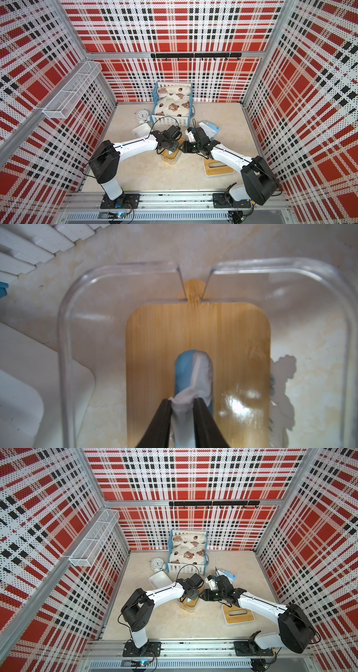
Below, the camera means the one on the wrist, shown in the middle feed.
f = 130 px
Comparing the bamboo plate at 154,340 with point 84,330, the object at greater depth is point 84,330.
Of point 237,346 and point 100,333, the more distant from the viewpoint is point 100,333.
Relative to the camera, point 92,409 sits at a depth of 17.0cm.
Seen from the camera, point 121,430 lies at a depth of 16.7cm.
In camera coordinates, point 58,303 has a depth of 16.9cm.
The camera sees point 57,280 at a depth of 16.8cm.
